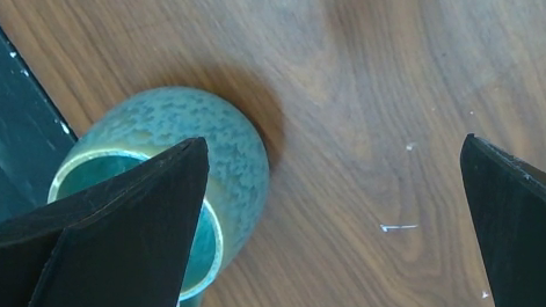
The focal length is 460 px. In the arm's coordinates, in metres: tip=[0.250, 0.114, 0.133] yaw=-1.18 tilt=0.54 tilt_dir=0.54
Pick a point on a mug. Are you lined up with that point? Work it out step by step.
Mug: pixel (157, 118)
Where the gripper would land: (353, 50)
Error right in the picture: about -0.093 m
Error up in the picture: about -0.022 m
Picture right, in the arm's axes = (cos(yaw), sin(yaw)) = (cos(-1.18), sin(-1.18)) = (0.381, -0.925)
Picture up, in the arm's axes = (-sin(yaw), cos(yaw)) = (0.925, 0.381)
Move = error right * picture right + error up * picture up = -0.093 * (0.381, -0.925) + (-0.022) * (0.925, 0.381) = (-0.056, 0.078) m
Goal = tip + move = (0.250, 0.114) + (-0.056, 0.078) = (0.194, 0.192) m
Distance to move = sqrt((-0.056)^2 + 0.078^2) = 0.096 m
Lined up (within 0.02 m)? 0.096 >= 0.02, so no
